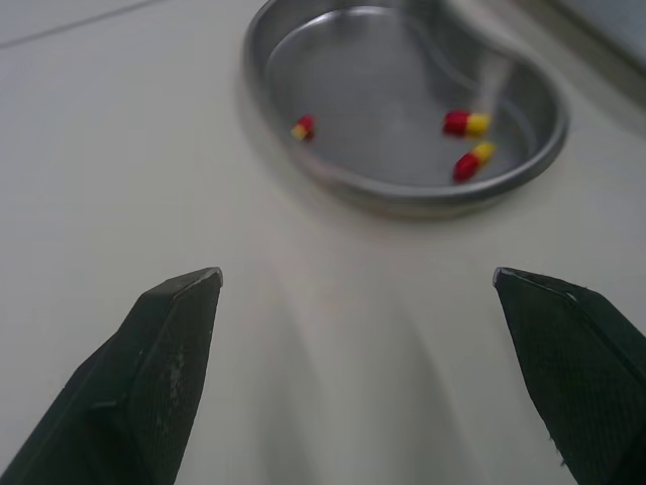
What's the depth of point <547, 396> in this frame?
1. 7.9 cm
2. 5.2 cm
1

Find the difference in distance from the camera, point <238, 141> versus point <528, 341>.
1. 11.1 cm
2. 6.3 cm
1

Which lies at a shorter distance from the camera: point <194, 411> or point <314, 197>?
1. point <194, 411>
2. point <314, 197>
1

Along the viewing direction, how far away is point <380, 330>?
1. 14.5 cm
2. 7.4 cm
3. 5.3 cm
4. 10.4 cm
1

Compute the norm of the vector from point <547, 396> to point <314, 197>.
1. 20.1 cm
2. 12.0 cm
2

